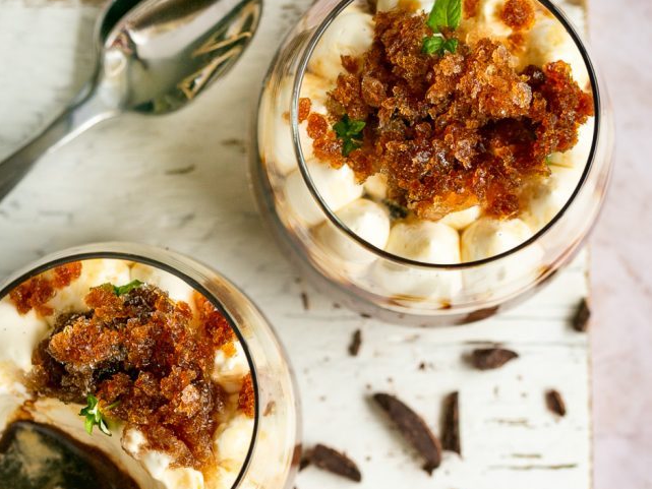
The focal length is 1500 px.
How far away does the dessert in glass at [116, 428] sit from the point where this was shot? 13.7 inches
Please report the distance between the lens and the glass rim at [36, 271]. 14.1 inches
Longest side of the chocolate chunk at [412, 429] — how long? 1.0 inches
